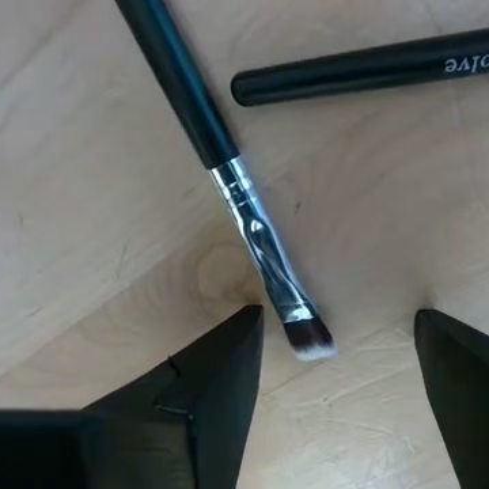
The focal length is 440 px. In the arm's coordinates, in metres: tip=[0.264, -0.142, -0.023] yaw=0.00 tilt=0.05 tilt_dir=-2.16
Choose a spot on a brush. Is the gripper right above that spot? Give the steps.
Brush: at (181, 83)
Spot straight below the gripper: (339, 325)
Offset right in the picture ≈ -0.030 m
Offset up in the picture ≈ 0.057 m
Picture right, in the arm's axes = (cos(yaw), sin(yaw)) = (cos(0.00), sin(0.00)) = (1.000, 0.000)
Picture up, in the arm's axes = (-sin(yaw), cos(yaw)) = (0.000, 1.000)
Move = offset right × picture right + offset up × picture up = -0.030 × (1.000, 0.000) + 0.057 × (0.000, 1.000) = (-0.030, 0.057) m
Goal = tip + move = (0.264, -0.142) + (-0.030, 0.057) = (0.234, -0.085) m
Distance to move = √((-0.030)² + 0.057²) = 0.064 m
Lined up (within 0.02 m)? 0.064 ≥ 0.02, so no
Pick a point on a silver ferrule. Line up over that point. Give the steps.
Silver ferrule: at (290, 300)
Spot straight below the gripper: (339, 325)
Offset right in the picture ≈ -0.012 m
Offset up in the picture ≈ 0.014 m
Picture right, in the arm's axes = (cos(yaw), sin(yaw)) = (cos(0.00), sin(0.00)) = (1.000, 0.000)
Picture up, in the arm's axes = (-sin(yaw), cos(yaw)) = (0.000, 1.000)
Move = offset right × picture right + offset up × picture up = -0.012 × (1.000, 0.000) + 0.014 × (0.000, 1.000) = (-0.012, 0.014) m
Goal = tip + move = (0.264, -0.142) + (-0.012, 0.014) = (0.252, -0.128) m
Distance to move = √((-0.012)² + 0.014²) = 0.018 m
Lined up to begin with (within 0.02 m)? 0.018 < 0.02, so yes
